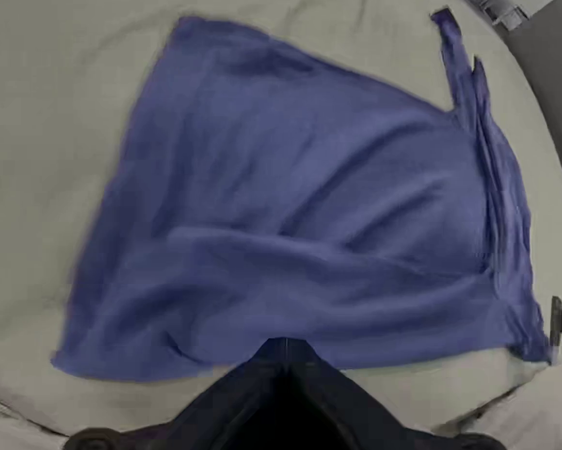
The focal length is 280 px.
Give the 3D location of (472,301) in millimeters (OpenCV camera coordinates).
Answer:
(215, 88, 255)

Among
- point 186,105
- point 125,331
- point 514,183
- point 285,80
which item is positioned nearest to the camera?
point 125,331

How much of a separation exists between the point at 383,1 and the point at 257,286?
0.554 metres

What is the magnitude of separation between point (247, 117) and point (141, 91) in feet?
0.292

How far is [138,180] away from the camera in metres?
0.168

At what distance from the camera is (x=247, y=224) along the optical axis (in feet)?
0.644

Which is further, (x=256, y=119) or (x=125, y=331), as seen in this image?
(x=256, y=119)

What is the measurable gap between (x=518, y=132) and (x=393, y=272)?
0.587 meters

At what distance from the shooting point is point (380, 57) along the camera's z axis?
31.2cm

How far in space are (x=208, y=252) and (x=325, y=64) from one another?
231 mm

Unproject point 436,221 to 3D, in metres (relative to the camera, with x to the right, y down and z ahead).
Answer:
(0.164, -0.004, 0.262)

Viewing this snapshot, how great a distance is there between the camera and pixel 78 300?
14.0cm

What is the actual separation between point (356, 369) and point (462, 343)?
14.2 cm

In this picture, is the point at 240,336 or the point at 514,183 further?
the point at 514,183

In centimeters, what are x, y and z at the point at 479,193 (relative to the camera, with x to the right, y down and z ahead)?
(26.6, -4.2, 30.7)

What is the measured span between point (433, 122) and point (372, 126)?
0.124 meters

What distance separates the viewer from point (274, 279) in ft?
0.644

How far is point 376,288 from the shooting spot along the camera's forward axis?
0.722 feet

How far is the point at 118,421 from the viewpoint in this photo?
5.05 inches

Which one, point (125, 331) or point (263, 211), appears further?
point (263, 211)

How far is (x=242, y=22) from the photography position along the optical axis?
9.50 inches

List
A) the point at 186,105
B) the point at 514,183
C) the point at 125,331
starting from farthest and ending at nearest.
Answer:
the point at 514,183 → the point at 186,105 → the point at 125,331

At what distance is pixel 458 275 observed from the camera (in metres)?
0.262
